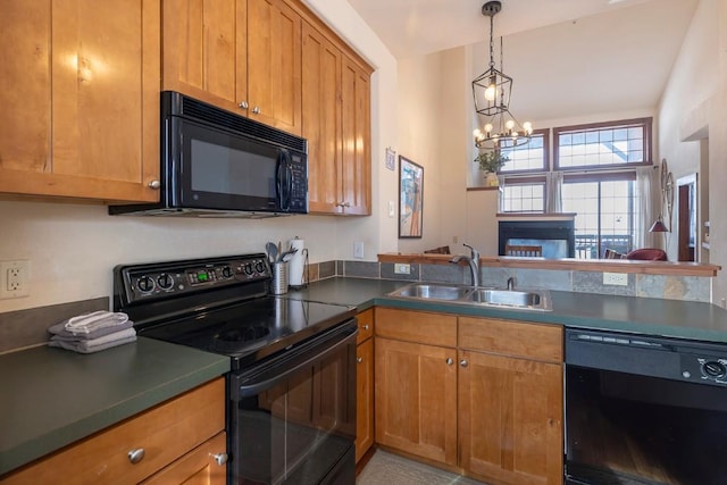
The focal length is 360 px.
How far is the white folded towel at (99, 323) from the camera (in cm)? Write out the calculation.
Edges: (64, 330), (127, 314)
Physical span ≈ 19.9 cm
Span in pixels = √((127 − 64)² + (330 − 314)²) = 65 px
Depth = focal length × physical span ÷ span in pixels = 360 × 19.9 ÷ 65 = 110.2 cm
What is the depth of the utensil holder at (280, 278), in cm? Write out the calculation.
Edges: (279, 261), (280, 295)
Physical span ≈ 18.9 cm
Span in pixels = √((280 − 279)² + (295 − 261)²) = 34 px
Depth = focal length × physical span ÷ span in pixels = 360 × 18.9 ÷ 34 = 200.1 cm
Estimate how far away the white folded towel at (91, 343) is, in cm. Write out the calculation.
Edges: (49, 346), (136, 335)
Physical span ≈ 26.6 cm
Span in pixels = √((136 − 49)² + (346 − 335)²) = 88 px
Depth = focal length × physical span ÷ span in pixels = 360 × 26.6 ÷ 88 = 108.8 cm
